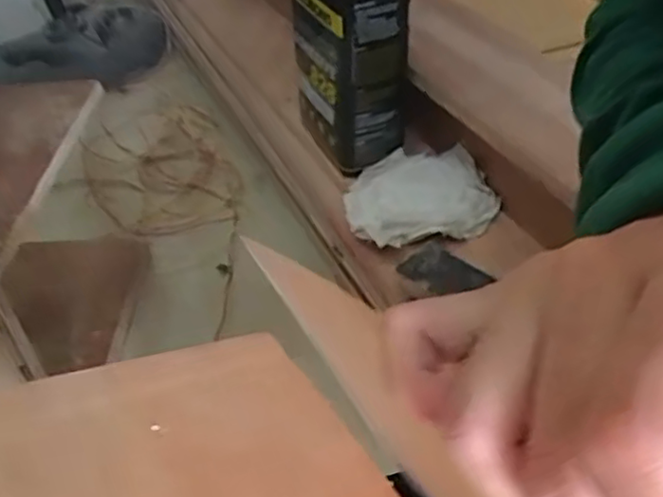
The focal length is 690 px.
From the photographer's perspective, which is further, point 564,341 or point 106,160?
point 106,160

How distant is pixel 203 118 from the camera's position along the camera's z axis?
127.7 cm

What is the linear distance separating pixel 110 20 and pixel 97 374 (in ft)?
4.673

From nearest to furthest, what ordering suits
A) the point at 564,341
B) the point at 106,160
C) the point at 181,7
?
the point at 564,341
the point at 106,160
the point at 181,7

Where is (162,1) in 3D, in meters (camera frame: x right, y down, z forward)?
(-0.354, -0.518, 1.445)

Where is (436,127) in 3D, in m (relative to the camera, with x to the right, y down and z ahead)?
(0.131, -0.150, 0.856)

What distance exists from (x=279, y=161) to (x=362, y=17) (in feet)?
0.983

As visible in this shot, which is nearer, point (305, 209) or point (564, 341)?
point (564, 341)

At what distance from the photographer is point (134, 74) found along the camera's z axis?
5.289 ft

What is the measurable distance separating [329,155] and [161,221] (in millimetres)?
351

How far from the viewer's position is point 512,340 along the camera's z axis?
147mm

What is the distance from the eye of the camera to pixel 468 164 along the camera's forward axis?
831 mm

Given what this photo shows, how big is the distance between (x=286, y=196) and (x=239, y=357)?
2.024 ft

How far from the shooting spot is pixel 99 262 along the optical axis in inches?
39.01

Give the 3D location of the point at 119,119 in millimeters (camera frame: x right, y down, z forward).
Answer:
(-399, -244, 1302)

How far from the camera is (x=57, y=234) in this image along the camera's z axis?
3.685 ft

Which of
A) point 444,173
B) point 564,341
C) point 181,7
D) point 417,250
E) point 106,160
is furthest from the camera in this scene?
point 181,7

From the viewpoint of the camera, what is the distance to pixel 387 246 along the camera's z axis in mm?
765

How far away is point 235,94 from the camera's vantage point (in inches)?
42.80

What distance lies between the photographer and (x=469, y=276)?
70.3cm

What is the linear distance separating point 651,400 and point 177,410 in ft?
1.022

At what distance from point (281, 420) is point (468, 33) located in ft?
2.326

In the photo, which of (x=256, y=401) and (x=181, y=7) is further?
(x=181, y=7)
